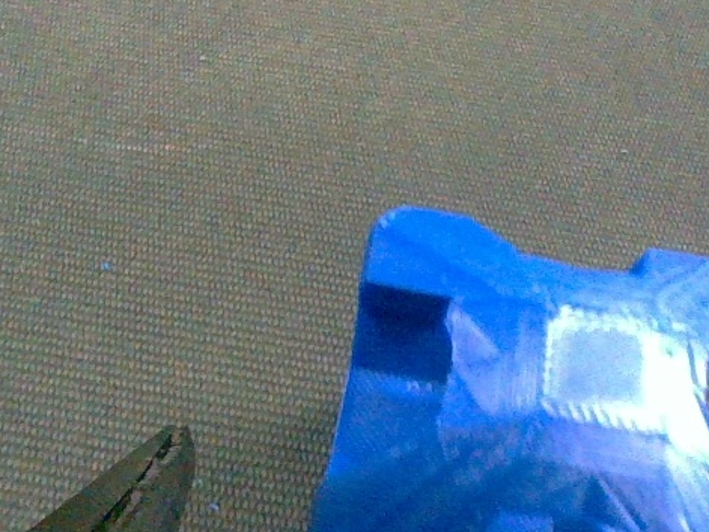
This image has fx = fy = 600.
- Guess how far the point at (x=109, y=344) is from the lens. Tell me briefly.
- Looks like 150 millimeters.
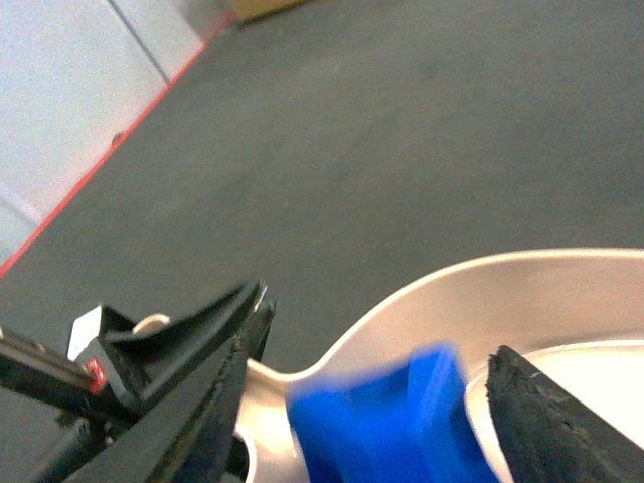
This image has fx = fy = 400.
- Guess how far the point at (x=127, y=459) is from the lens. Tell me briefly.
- Looks like 61 millimeters.
